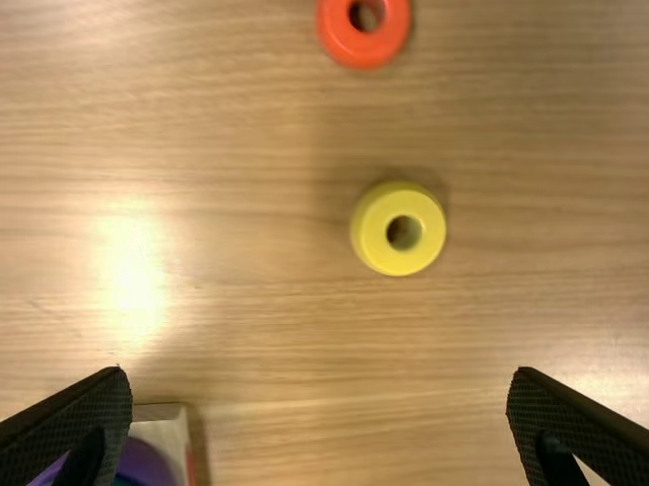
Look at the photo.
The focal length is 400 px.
| the spot at pixel [572, 297]-the spot at pixel [112, 75] closer to camera | the spot at pixel [112, 75] |
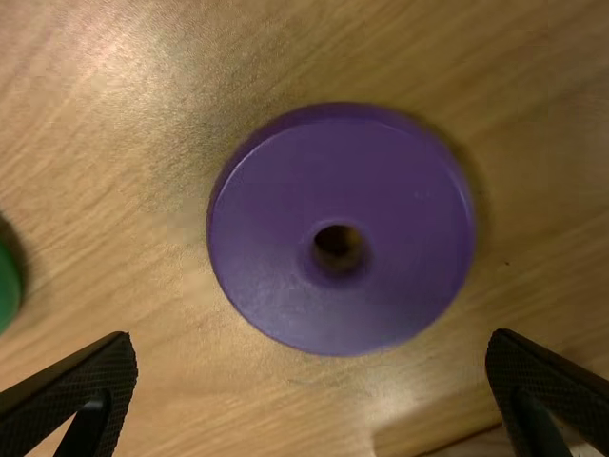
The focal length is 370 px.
| the spot at pixel [521, 23]-the spot at pixel [531, 407] closer to camera | the spot at pixel [531, 407] |
